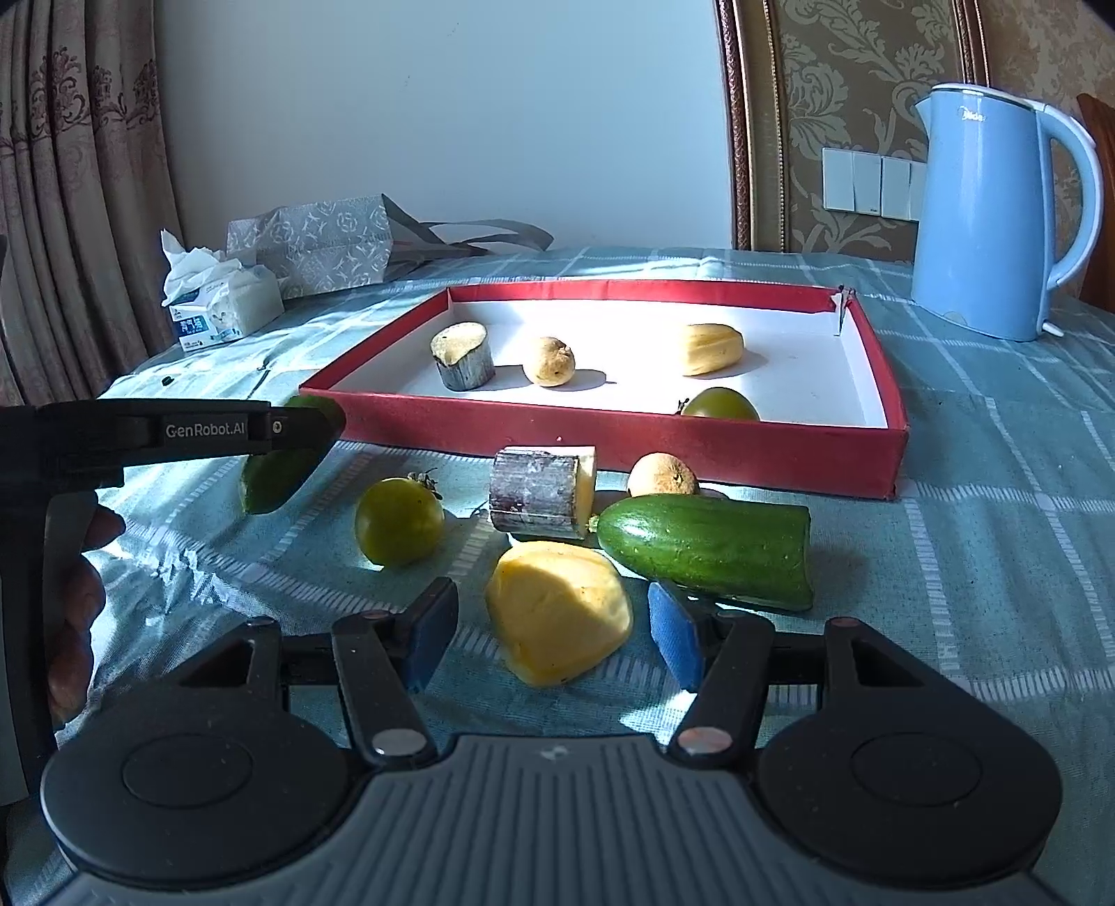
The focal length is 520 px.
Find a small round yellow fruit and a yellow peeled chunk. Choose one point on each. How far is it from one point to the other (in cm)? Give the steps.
Small round yellow fruit: at (549, 361), depth ~ 29.2 cm
Yellow peeled chunk: at (558, 610), depth ~ 12.4 cm
Offset in the image plane ~ 9.4 cm
Depth offset = 29.2 - 12.4 = 16.8 cm
Total distance = sqrt(offset in the image plane**2 + depth offset**2) = sqrt(9.4**2 + 16.8**2) = 19.3 cm
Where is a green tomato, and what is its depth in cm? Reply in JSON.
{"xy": [722, 405], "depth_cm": 21.2}
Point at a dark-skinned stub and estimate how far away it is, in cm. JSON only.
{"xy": [464, 356], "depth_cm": 29.8}
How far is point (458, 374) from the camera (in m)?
0.31
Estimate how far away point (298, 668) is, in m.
0.08
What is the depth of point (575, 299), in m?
0.39
